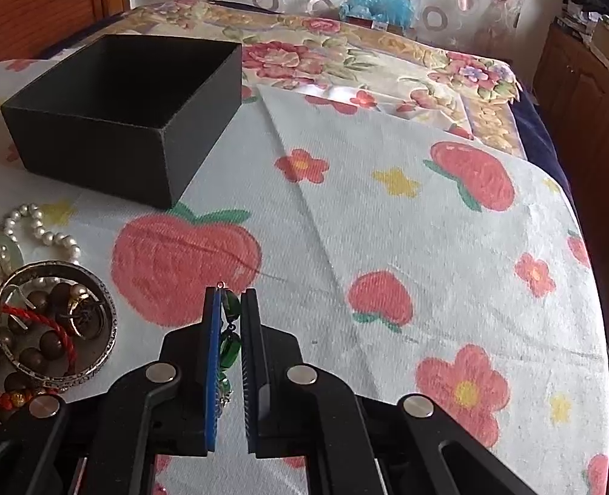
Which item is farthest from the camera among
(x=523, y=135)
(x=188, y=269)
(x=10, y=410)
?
(x=523, y=135)

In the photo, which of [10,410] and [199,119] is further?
[199,119]

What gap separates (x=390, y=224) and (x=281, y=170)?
7.9 centimetres

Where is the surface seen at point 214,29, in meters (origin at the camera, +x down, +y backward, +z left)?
(-0.745, -1.095, 0.284)

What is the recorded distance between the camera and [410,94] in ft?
3.087

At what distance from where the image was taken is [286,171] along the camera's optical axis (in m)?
0.242

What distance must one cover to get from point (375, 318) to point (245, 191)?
0.109 meters

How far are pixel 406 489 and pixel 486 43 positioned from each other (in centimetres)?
218.3

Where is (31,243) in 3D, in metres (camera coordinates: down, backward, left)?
(0.001, -0.175, 0.156)

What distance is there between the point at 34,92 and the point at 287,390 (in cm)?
25.2

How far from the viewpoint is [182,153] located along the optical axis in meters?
0.197

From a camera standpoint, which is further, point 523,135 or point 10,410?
point 523,135

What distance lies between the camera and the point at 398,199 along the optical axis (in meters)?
0.239

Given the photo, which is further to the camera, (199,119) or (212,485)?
(199,119)

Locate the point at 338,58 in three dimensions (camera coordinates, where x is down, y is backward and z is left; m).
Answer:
(-0.565, -1.034, -0.122)

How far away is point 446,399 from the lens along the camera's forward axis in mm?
159

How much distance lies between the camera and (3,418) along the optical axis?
10.6cm

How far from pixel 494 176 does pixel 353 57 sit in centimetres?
93.9

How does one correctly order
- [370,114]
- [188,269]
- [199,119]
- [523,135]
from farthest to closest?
[523,135] → [370,114] → [199,119] → [188,269]

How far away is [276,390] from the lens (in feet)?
0.264

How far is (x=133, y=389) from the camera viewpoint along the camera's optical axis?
0.224ft

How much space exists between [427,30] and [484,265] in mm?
1957

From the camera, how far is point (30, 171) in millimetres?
210
